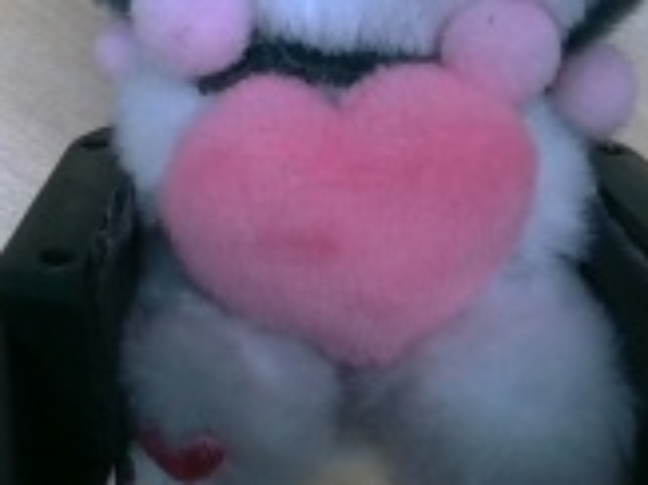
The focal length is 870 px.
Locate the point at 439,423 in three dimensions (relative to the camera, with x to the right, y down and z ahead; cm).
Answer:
(0.9, 1.5, 7.4)

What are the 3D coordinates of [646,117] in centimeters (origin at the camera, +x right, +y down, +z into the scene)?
(5.3, -2.1, 14.6)

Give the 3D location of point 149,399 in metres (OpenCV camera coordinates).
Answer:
(-0.015, 0.014, 0.077)

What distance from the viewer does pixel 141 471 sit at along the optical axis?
0.263 feet

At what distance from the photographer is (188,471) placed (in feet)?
0.252

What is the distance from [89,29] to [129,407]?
8.3cm

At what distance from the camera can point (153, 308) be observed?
0.261ft

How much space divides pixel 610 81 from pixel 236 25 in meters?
0.034

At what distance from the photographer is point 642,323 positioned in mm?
78

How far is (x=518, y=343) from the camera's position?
75 mm

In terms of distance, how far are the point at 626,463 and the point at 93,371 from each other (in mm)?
47

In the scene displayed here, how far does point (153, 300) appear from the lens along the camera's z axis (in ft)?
0.264

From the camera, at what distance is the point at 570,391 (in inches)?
2.97

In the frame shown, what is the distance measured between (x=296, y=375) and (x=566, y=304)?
25mm

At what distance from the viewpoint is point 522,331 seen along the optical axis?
0.249ft

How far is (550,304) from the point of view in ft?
0.257

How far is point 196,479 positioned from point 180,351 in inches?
0.45
